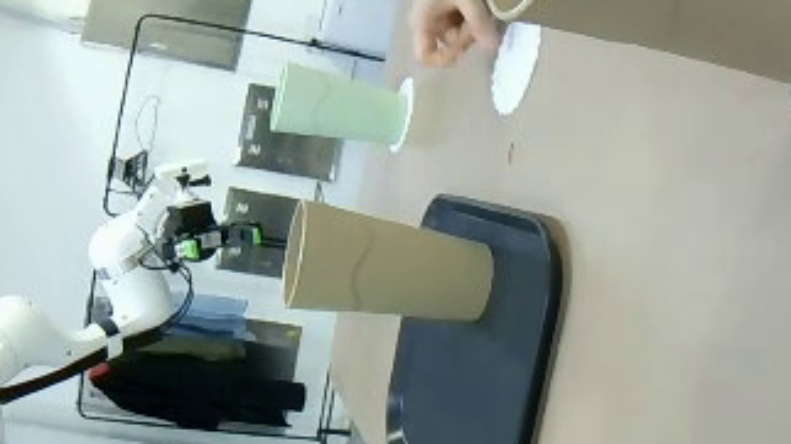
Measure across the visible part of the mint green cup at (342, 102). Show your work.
Real size ≈ 7.5 cm
Endpoints: (337, 138), (347, 78)
Size in the image = sqrt((347 - 337)^2 + (138 - 78)^2) = 61 px
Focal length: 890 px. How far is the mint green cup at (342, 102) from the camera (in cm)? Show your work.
Distance = focal length * real size / size in the image = 890 * 7.5 / 61 = 109.4 cm
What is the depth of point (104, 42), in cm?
387.3
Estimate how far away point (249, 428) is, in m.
4.397
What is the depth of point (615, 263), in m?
0.534
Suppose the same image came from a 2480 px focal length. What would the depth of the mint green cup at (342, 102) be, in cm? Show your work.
Distance = focal length * real size / size in the image = 2480 * 7.5 / 61 = 304.9 cm
